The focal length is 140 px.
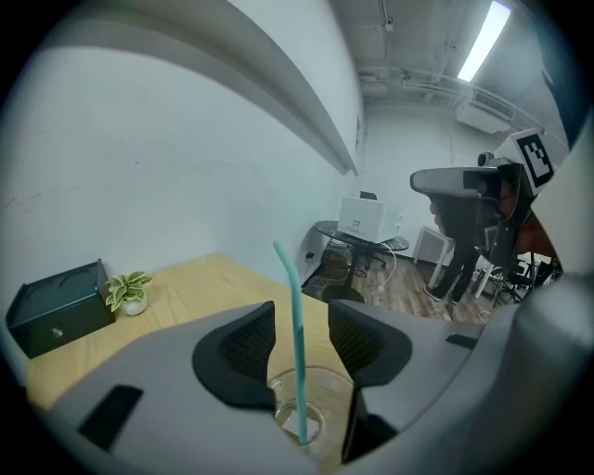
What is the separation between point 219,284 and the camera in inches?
12.58

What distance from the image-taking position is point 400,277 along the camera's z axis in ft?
5.73

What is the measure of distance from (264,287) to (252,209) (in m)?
0.37

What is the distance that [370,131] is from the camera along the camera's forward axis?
7.005 ft

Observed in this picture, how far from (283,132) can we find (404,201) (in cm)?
256.1

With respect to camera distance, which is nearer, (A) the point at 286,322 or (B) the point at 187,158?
(A) the point at 286,322

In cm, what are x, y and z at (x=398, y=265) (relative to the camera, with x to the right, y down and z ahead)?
(173.5, 50.9, 211.7)

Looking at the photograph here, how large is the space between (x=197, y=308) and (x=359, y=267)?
2.09 meters

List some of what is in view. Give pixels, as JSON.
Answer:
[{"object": "cup", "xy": [311, 408]}, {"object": "straw", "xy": [295, 343]}]

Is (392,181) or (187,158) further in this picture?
(392,181)

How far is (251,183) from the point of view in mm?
546

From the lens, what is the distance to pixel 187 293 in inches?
10.29

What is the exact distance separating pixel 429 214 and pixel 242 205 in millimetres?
3019

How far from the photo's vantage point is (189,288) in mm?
278

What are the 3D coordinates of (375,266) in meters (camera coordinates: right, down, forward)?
(1.215, 0.479, 2.040)

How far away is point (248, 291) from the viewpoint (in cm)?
31.9

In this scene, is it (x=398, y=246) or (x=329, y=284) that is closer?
(x=398, y=246)

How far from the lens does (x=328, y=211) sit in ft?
5.24
